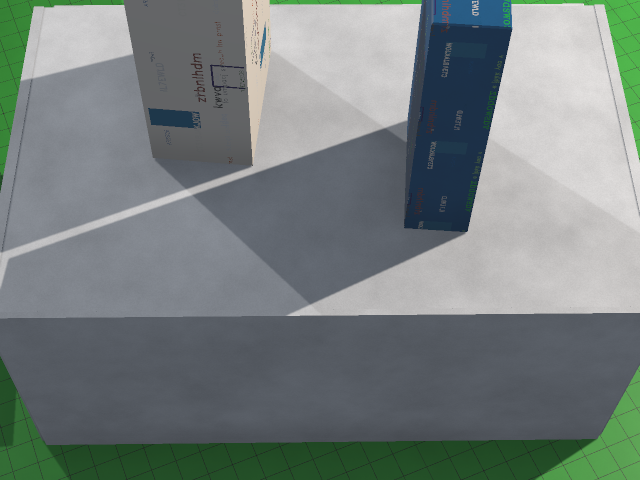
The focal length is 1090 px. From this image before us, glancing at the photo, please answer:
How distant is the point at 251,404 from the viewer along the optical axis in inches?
27.71

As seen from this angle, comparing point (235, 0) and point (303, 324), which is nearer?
point (235, 0)

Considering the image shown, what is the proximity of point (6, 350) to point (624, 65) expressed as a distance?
0.592m

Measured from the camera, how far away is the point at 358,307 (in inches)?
24.11

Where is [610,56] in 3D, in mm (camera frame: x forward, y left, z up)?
(720, -192, 121)

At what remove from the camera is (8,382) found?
30.64 inches

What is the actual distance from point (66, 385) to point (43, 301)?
8.5 cm

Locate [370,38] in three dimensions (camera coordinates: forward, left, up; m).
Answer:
(0.727, -0.034, 0.134)

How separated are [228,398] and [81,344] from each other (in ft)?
0.360

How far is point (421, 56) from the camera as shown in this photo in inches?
22.44

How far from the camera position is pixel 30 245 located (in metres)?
0.633

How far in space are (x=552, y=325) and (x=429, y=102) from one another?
0.160 m

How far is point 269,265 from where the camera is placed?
2.057ft

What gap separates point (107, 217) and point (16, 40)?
1.263 feet

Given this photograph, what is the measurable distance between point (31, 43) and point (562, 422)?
43.5 cm

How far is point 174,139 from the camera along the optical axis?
2.137 feet

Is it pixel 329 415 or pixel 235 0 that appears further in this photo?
pixel 329 415

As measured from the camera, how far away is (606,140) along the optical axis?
2.235 ft

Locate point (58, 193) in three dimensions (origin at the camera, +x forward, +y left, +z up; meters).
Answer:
(0.654, 0.157, 0.028)

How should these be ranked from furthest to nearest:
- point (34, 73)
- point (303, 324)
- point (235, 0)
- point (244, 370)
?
point (34, 73)
point (244, 370)
point (303, 324)
point (235, 0)

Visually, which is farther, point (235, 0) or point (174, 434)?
point (174, 434)

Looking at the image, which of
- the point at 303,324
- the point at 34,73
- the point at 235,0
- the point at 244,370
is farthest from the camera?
the point at 34,73

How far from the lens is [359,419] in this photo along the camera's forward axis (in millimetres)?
726
